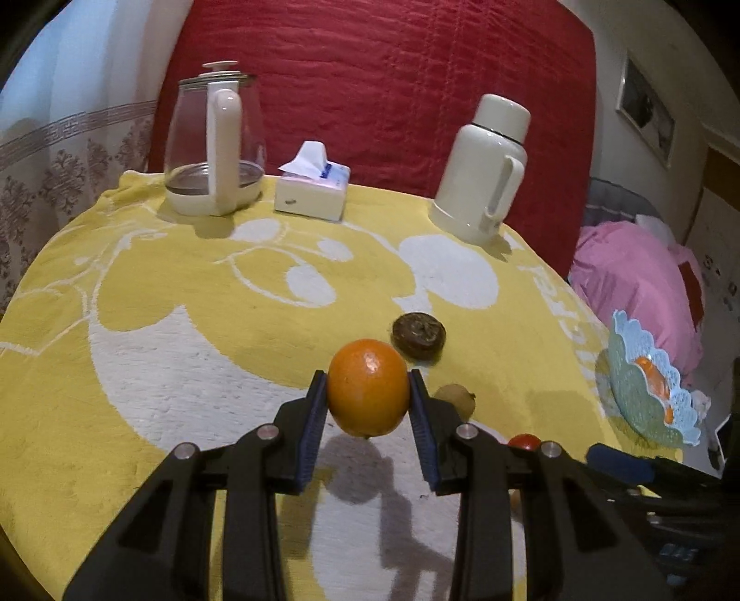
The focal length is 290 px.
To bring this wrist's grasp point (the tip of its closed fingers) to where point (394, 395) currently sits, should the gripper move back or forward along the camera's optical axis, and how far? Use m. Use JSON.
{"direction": "back", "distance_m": 0.026}

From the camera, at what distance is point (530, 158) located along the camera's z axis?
85.8 centimetres

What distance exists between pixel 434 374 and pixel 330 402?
119 mm

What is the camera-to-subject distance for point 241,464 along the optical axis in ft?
0.205

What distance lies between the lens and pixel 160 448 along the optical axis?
0.113 meters

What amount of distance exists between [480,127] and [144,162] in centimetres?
94.8

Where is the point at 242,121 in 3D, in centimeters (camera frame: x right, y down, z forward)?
(-15.9, -23.4, 28.2)

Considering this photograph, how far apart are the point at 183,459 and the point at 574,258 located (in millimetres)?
1588

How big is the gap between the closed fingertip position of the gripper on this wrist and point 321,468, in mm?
60

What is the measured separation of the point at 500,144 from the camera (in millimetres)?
331

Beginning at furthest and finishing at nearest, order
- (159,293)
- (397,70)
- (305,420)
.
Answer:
(397,70) > (159,293) > (305,420)

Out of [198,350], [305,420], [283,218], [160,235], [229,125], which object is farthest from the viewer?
[283,218]

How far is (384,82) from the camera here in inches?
27.33

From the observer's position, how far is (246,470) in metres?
0.060

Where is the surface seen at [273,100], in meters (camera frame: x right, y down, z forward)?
(-0.286, -0.623, 0.665)

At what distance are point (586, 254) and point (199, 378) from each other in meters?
1.585

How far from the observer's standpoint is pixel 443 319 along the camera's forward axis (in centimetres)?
25.9

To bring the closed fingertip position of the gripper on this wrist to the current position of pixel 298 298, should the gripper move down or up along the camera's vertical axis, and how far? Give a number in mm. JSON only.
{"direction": "up", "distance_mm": 41}

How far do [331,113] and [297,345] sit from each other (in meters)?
0.804

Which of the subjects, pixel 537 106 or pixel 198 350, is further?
pixel 537 106

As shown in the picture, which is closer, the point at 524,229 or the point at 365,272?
the point at 365,272

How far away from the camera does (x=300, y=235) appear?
315 mm

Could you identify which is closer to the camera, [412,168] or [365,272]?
[365,272]

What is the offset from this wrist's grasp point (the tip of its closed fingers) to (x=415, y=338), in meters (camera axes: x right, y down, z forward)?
(0.036, -0.010, 0.078)

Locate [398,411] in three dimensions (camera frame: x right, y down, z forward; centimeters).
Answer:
(1.2, 4.2, 10.6)

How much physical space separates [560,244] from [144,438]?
4.540 ft

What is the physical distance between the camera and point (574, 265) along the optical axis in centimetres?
115.3
